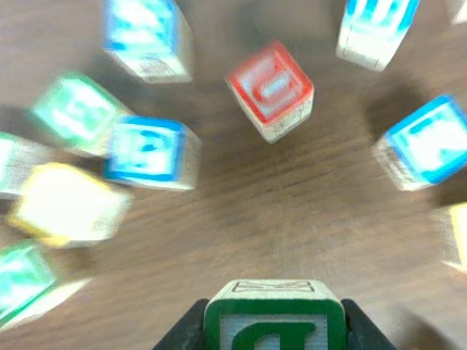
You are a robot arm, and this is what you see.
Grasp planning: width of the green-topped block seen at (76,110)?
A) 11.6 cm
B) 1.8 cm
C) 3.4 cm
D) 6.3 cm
C)
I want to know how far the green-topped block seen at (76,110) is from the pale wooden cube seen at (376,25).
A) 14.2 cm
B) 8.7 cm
A)
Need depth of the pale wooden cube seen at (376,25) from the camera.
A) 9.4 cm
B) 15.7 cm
B)
